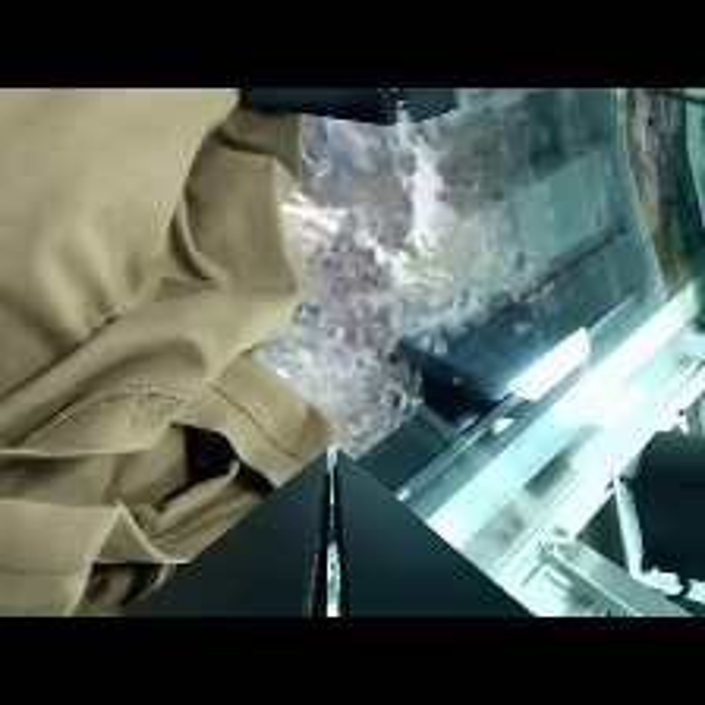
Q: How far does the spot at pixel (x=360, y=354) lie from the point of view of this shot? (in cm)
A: About 51.3 cm from the camera.
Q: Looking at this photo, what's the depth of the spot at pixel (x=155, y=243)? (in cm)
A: About 38.4 cm from the camera.
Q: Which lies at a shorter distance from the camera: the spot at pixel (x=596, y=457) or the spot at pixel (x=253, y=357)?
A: The spot at pixel (x=253, y=357), by the look of it.
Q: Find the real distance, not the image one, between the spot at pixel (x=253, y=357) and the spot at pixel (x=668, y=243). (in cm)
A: Around 54.2 cm.
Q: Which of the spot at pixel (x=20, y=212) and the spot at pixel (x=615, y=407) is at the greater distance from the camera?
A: The more distant is the spot at pixel (x=615, y=407).
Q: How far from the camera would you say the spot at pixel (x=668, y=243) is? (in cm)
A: About 79.1 cm.
